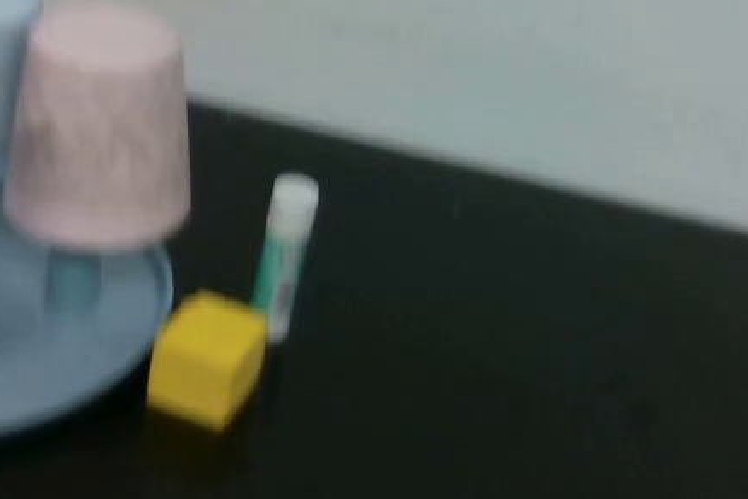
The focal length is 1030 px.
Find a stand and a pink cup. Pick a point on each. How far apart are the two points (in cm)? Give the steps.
Stand: pixel (62, 337), depth ≈ 39.4 cm
Pink cup: pixel (96, 123), depth ≈ 35.5 cm
Offset across the image ≈ 8.5 cm
Depth offset = 39.4 - 35.5 = 3.9 cm
Distance = √(offset across the image² + depth offset²) = √(8.5² + 3.9²) = 9.4 cm
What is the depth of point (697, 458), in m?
0.428
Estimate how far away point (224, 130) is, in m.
0.554
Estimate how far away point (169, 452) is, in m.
0.364
